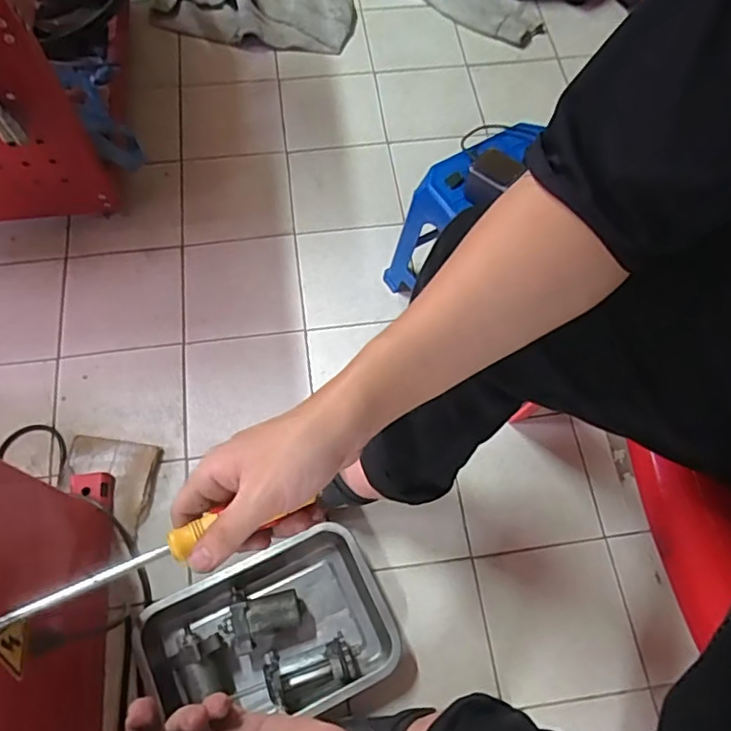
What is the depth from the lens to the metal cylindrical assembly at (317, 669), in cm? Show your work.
Edge pixels: (266, 687), (358, 662)
Real size parallel to the image plane ~ 12.1 cm
Apparent size = sqrt((358 - 266)**2 + (687 - 662)**2) = 95 px
Focal length ~ 590 px
Depth = focal length * real size / apparent size = 590 * 12.1 / 95 = 75.1 cm
